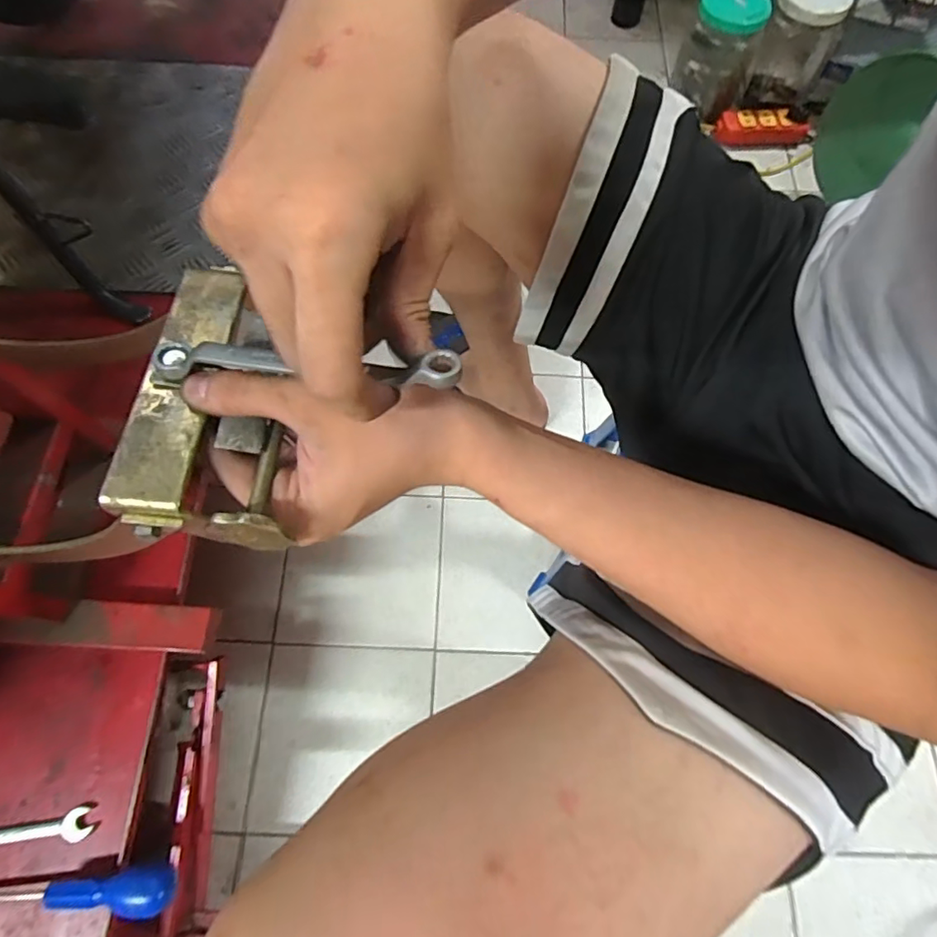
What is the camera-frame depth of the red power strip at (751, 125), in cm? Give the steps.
Opposite edges: (704, 129), (812, 128)
Real size across the line of sight ≈ 20.0 cm
Size in pixels = √((812 - 704)² + (129 - 128)²) = 108 px
Focal length ≈ 550 px
Distance = focal length · real size / size in pixels = 550 · 20.0 / 108 = 101.9 cm
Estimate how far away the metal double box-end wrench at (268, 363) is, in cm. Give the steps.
Opposite edges: (150, 363), (462, 367)
Real size across the line of sight ≈ 12.3 cm
Size in pixels = √((462 - 150)² + (367 - 363)²) = 312 px
Distance = focal length · real size / size in pixels = 550 · 12.3 / 312 = 21.7 cm
